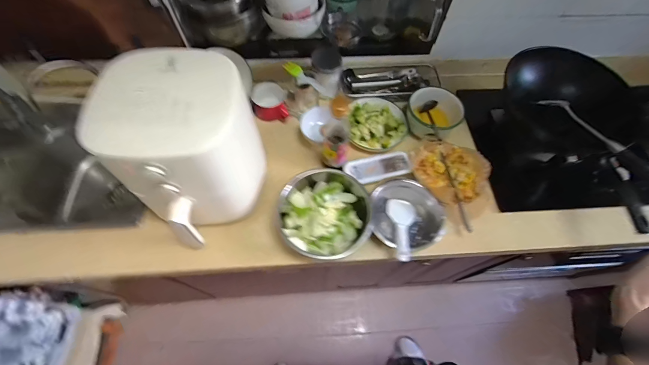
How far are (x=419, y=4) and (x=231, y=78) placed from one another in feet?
1.90

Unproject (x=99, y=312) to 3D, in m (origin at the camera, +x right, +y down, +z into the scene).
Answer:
(-0.864, 0.501, 1.123)

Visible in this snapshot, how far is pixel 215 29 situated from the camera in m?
0.78

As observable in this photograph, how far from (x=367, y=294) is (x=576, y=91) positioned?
1.02 m

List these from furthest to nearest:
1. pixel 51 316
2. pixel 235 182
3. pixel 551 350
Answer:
pixel 551 350 → pixel 51 316 → pixel 235 182

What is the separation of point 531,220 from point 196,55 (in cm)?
84.1

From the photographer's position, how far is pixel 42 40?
2.347 ft

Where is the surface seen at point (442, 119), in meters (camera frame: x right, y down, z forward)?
(0.336, -0.180, 0.830)

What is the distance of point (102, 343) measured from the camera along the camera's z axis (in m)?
1.11

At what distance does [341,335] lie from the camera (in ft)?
4.24

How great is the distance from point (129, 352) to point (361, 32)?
4.679ft

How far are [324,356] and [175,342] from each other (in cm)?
62.7

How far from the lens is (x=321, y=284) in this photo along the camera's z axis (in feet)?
4.31

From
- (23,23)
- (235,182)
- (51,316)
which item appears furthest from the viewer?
(51,316)

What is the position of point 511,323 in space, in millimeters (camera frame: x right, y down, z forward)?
(835, 629, 1305)

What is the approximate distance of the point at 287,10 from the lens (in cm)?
78.9

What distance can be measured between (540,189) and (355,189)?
62.1 centimetres

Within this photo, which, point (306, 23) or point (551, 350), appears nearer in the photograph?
point (306, 23)

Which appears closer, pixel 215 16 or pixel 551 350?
pixel 215 16

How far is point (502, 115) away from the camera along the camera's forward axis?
0.79 m

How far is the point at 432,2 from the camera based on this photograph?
73.5 cm

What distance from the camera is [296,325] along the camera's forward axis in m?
1.32

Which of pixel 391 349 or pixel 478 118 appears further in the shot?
pixel 391 349
